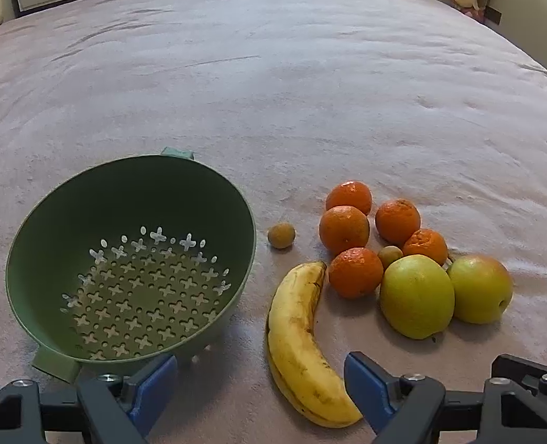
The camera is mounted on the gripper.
Which is the closer of the two, pixel (439, 188) or pixel (462, 384)? pixel (462, 384)
Which is the closer of the two, pixel (8, 331) or pixel (515, 400)? pixel (515, 400)
Which is the closer of the two, pixel (314, 70) or pixel (325, 320)? pixel (325, 320)
